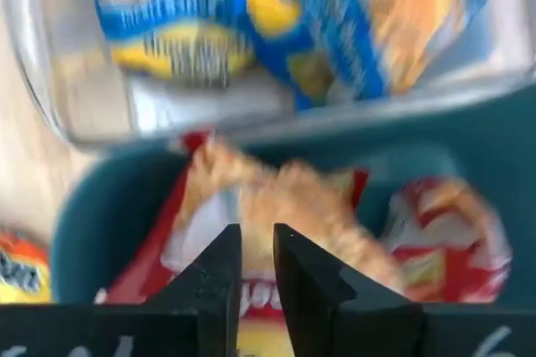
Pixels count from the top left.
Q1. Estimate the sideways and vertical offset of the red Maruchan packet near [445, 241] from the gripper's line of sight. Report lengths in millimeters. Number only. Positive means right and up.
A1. [+103, -34]

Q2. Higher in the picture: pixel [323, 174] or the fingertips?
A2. pixel [323, 174]

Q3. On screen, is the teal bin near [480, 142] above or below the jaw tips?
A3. above

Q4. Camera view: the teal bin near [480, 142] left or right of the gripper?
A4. right

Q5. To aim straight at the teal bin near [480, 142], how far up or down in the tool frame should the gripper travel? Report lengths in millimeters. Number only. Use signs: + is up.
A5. +7

